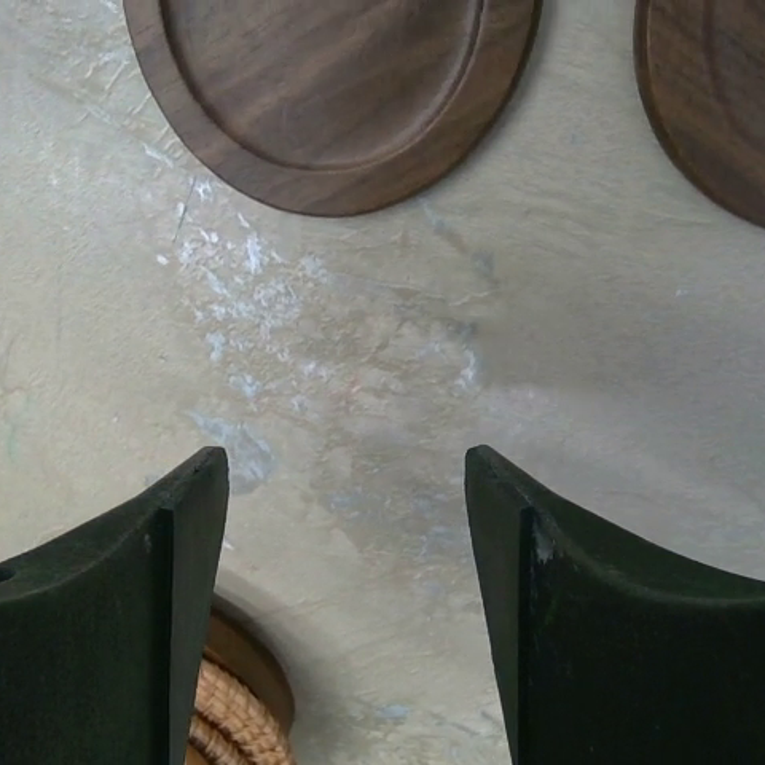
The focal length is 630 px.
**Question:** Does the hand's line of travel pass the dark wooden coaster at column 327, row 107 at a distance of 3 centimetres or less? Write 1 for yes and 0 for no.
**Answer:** 0

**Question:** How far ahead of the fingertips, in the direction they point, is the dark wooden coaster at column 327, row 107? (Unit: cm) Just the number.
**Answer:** 5.3

